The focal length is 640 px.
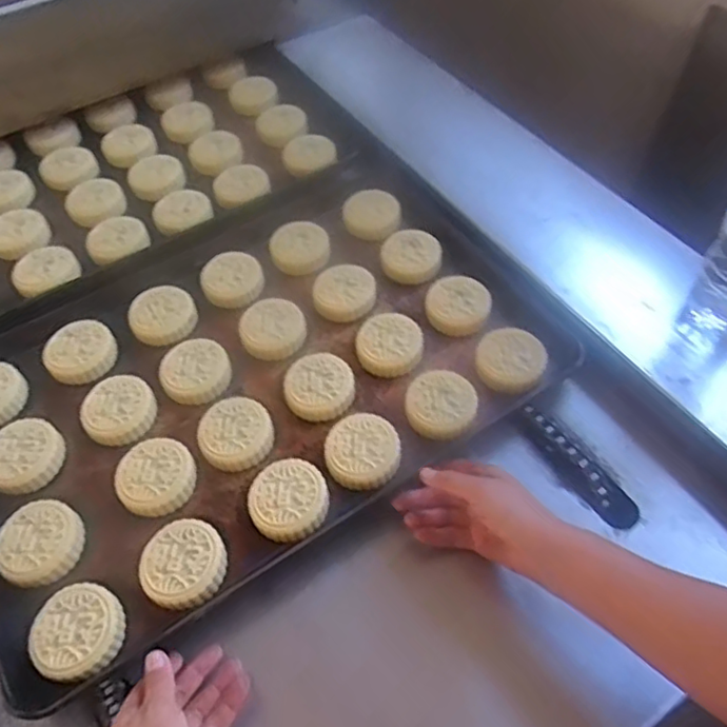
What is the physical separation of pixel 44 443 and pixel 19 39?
563 mm

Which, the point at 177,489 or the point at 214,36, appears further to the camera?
the point at 214,36

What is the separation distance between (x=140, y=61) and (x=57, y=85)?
4.83 inches

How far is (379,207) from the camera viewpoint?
2.614ft

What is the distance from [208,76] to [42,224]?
367mm

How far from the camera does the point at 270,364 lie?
2.347 feet

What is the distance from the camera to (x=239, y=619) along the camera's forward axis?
1.907 ft

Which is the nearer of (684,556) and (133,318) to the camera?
(684,556)

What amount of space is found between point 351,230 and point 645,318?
0.361m

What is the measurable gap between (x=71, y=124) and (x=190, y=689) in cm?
80.1

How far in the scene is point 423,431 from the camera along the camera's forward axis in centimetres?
64.1

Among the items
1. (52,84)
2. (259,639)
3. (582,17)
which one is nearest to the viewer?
(259,639)

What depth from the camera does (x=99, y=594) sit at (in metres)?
0.554

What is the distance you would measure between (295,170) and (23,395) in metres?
0.435

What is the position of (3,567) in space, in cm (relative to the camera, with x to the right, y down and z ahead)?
(-31.0, 17.5, 57.1)

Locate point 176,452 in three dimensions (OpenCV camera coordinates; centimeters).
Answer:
(-17.9, 8.5, 62.6)

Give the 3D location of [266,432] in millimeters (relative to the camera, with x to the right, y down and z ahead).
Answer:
(-96, 68, 638)

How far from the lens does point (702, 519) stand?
0.585m

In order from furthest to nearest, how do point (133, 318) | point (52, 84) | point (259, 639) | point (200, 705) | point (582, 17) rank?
1. point (582, 17)
2. point (52, 84)
3. point (133, 318)
4. point (259, 639)
5. point (200, 705)

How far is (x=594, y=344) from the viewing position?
0.662 metres

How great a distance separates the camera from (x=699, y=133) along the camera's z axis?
4.316ft

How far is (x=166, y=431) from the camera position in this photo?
682 mm

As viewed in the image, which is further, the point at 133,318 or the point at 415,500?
the point at 133,318
